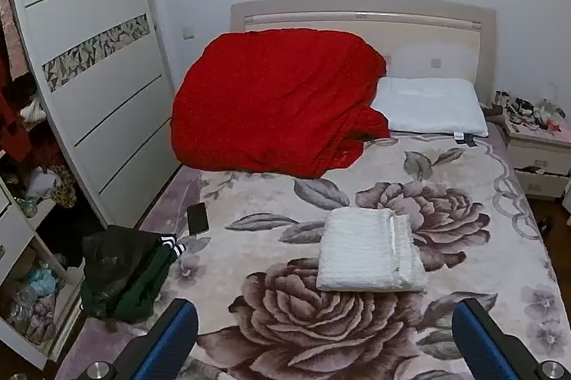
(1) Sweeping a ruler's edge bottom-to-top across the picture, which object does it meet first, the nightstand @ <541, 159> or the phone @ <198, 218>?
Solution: the phone
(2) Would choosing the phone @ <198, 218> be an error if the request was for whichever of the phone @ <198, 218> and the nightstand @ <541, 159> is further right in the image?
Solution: yes
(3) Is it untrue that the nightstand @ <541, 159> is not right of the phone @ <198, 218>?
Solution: yes
